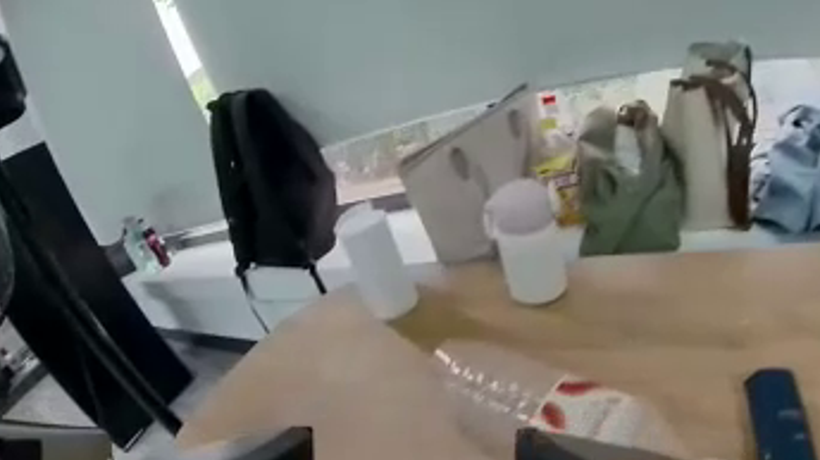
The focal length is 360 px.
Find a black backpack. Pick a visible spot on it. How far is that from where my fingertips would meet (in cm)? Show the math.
Where the fingertips would meet: pixel (390, 428), depth ≈ 10.7 cm
Black backpack: pixel (277, 191), depth ≈ 79.1 cm
Forward = object depth - fingertip depth = 79.1 - 10.7 = 68.4 cm
Right of the fingertips ≈ -30.3 cm
Down from the fingertips ≈ -20.7 cm
Distance = √(forward² + right² + down²) = √(68.4² + (-30.3)² + (-20.7)²) = 77.6 cm
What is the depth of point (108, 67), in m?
1.024
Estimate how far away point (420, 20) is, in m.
0.655
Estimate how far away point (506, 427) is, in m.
0.244
